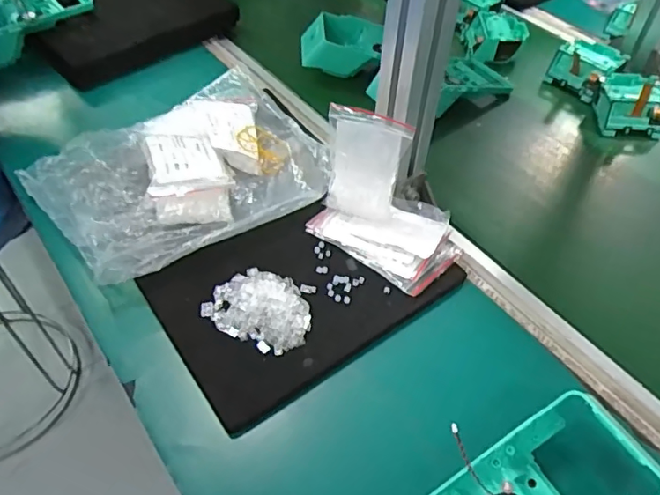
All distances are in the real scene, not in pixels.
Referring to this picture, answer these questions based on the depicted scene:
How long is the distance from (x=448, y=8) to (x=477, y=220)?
270mm

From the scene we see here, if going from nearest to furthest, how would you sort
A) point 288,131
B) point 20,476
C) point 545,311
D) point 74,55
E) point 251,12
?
point 545,311
point 288,131
point 74,55
point 251,12
point 20,476

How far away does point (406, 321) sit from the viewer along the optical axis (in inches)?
18.40

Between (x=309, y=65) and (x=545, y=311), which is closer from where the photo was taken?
(x=545, y=311)

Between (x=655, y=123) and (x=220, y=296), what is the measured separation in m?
0.55

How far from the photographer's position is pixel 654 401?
1.466 ft

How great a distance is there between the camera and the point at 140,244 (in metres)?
0.50

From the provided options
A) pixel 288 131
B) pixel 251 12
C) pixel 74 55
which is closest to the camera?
pixel 288 131

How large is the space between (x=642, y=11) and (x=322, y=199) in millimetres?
516

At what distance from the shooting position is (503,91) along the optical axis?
27.64 inches

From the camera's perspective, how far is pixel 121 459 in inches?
49.97

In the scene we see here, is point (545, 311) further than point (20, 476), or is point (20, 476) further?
point (20, 476)

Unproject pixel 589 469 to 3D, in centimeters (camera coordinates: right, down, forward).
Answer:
(18.8, 16.1, 39.3)

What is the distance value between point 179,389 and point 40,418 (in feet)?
3.26

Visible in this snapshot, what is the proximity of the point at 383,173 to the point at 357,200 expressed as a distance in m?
0.04

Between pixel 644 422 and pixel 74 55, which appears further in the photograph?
pixel 74 55

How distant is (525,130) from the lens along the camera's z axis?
0.68 metres

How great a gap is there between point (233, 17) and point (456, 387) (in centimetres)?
61.8

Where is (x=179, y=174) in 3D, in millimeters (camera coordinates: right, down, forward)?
(-141, -68, 508)

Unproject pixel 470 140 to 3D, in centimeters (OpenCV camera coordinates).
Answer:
(17.3, -13.2, 66.8)

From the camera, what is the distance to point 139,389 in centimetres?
42.7

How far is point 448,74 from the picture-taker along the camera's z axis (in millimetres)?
696

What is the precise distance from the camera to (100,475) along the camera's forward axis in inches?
49.84
